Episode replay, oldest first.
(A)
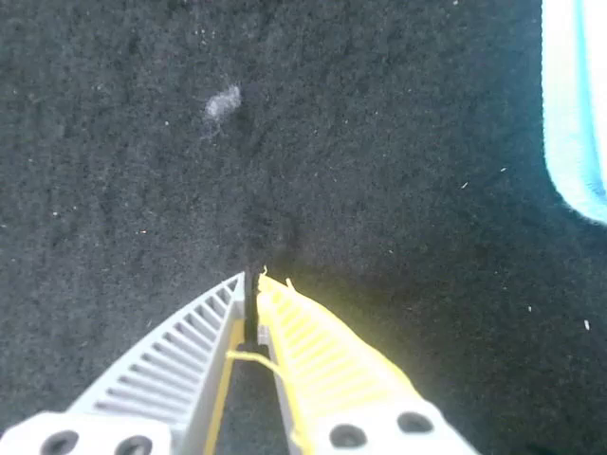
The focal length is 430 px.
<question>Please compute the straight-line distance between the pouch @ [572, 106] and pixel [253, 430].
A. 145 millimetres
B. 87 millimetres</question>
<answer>A</answer>
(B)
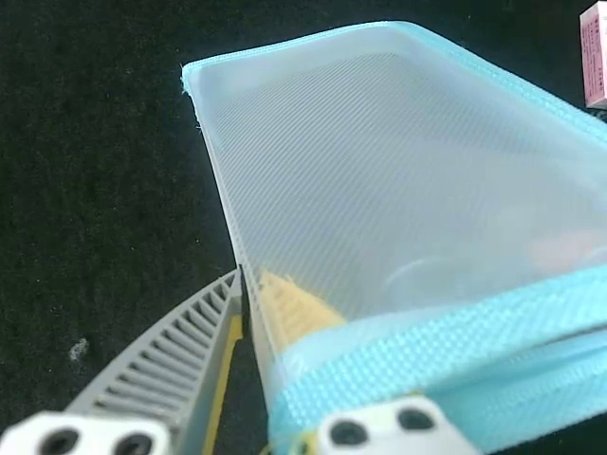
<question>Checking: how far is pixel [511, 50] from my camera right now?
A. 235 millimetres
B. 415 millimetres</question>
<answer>A</answer>
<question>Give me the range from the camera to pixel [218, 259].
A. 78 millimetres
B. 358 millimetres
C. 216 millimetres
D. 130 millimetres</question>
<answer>C</answer>
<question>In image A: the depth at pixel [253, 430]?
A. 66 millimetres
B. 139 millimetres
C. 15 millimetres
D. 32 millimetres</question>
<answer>B</answer>
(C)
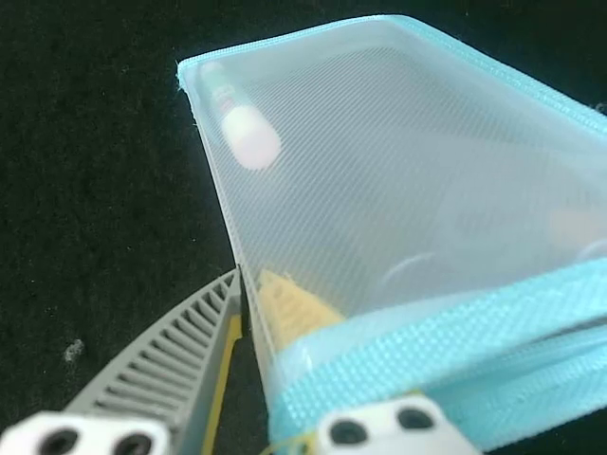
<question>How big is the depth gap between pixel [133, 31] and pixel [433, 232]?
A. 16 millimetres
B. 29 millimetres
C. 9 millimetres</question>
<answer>B</answer>
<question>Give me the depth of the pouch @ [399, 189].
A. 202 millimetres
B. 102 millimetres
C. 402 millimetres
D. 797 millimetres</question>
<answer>A</answer>
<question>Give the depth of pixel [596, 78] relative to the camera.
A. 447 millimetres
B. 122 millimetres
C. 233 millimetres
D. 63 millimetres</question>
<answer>C</answer>
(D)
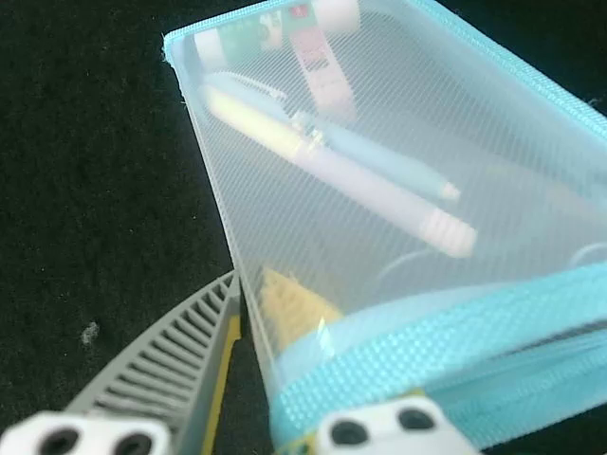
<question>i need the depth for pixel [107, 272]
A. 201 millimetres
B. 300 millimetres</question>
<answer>B</answer>
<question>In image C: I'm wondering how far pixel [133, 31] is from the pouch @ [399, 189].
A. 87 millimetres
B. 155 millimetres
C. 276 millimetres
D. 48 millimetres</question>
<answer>B</answer>
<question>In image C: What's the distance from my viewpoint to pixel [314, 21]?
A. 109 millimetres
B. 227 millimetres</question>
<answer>B</answer>
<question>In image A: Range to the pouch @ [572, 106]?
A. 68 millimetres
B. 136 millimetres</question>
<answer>B</answer>
